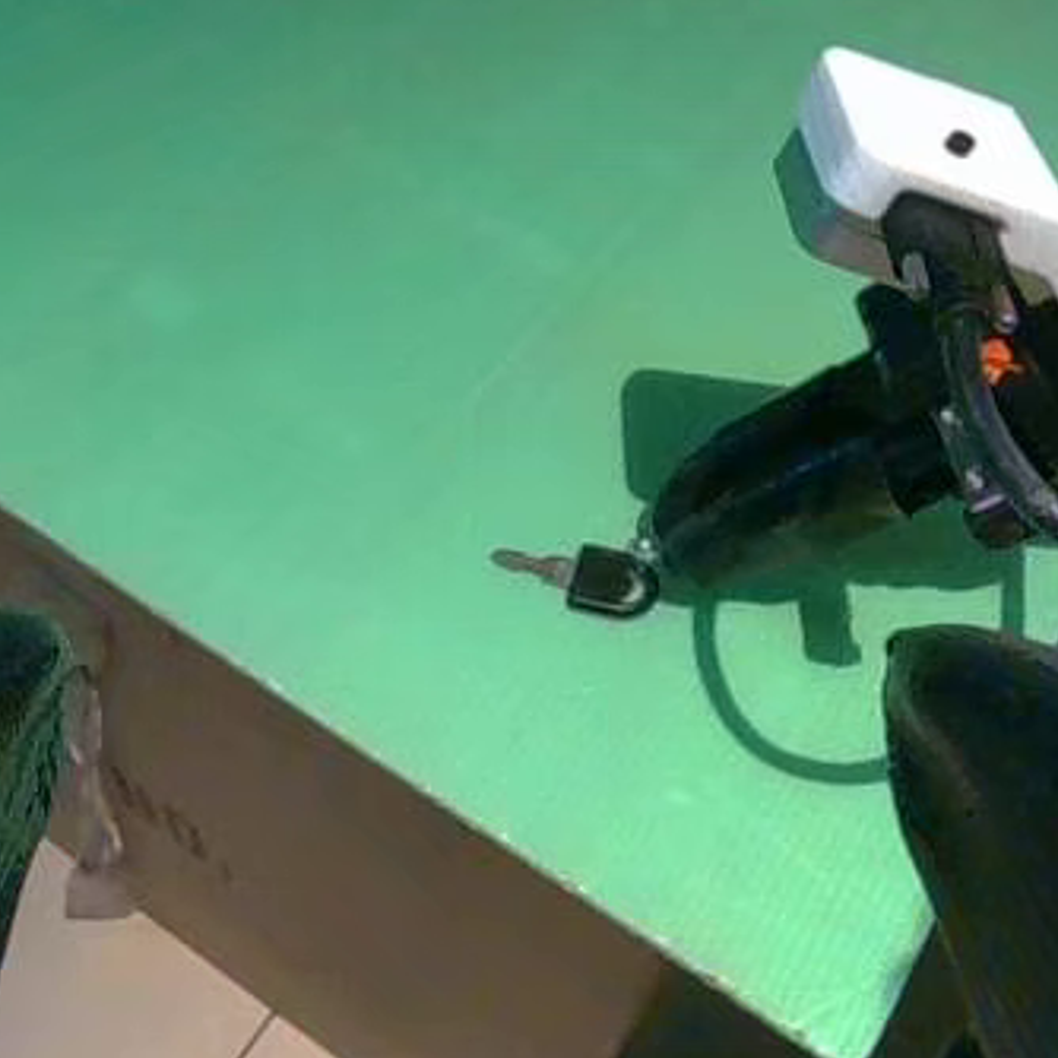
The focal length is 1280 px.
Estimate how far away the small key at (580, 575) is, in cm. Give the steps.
Physical size ≈ 4.3 cm
Opposite edges: (492, 558), (656, 591)
Apparent size = √((656 − 492)² + (591 − 558)²) = 167 px
Distance from the camera = focal length × physical size / apparent size = 1280 × 4.3 / 167 = 33.0 cm
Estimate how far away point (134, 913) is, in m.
0.81
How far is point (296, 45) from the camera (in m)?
0.46
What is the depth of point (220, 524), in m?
0.34
